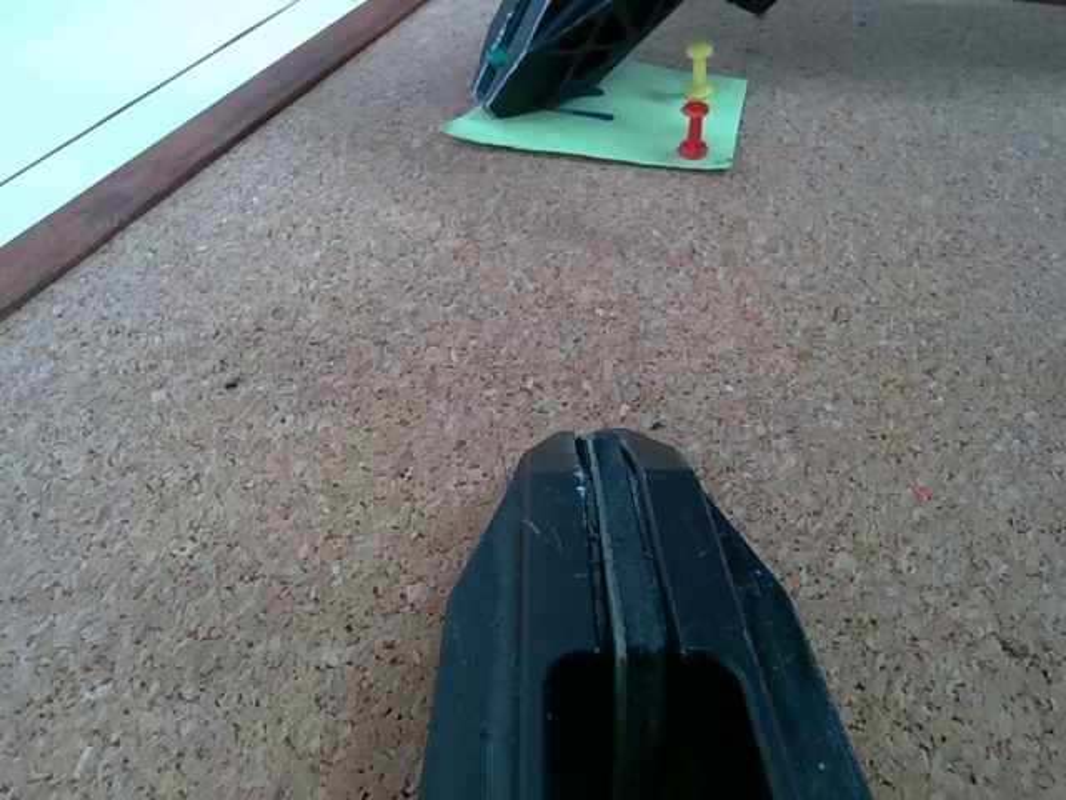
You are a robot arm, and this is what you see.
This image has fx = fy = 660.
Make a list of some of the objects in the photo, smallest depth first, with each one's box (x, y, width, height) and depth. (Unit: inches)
red push pin: [678, 100, 32, 60], 6.4 in
green sticky note: [441, 60, 305, 110], 7.0 in
yellow push pin: [685, 42, 28, 60], 7.2 in

